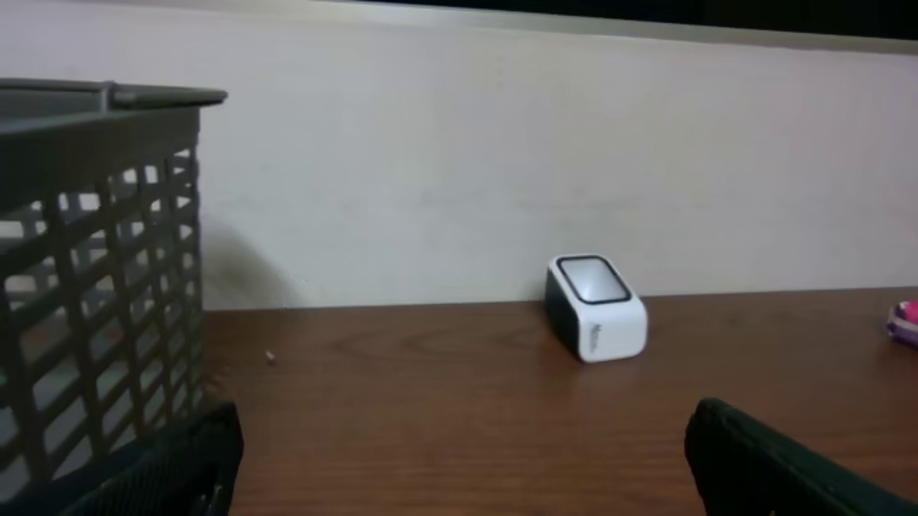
Q1. how far ahead along the gripper direction is the grey basket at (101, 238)
Give it in centimetres. Roughly is fine.
A1. 14 cm from the fingertips.

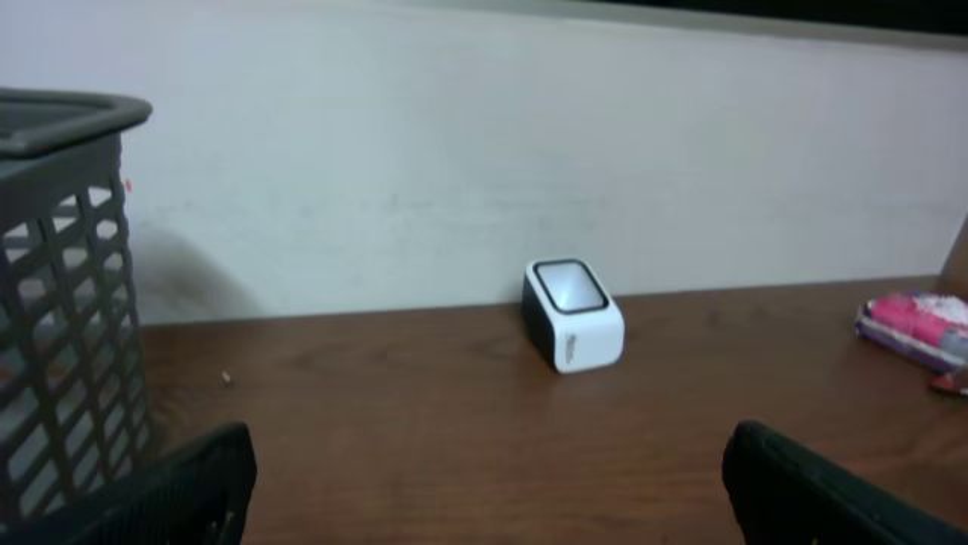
Q2. how far ahead along the gripper direction is the grey basket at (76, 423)
Give it in centimetres. Roughly is fine.
A2. 13 cm from the fingertips.

